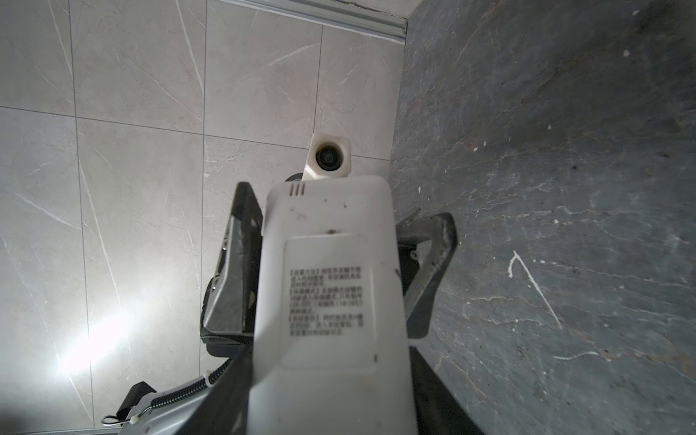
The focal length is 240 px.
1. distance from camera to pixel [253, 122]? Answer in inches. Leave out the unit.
22.6
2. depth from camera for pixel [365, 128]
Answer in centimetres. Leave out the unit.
62.1
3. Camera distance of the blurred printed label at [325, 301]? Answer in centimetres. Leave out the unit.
8.0
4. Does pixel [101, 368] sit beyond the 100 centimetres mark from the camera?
no
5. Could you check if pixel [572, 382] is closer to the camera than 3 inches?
no
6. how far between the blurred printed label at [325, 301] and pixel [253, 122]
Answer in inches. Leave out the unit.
22.8
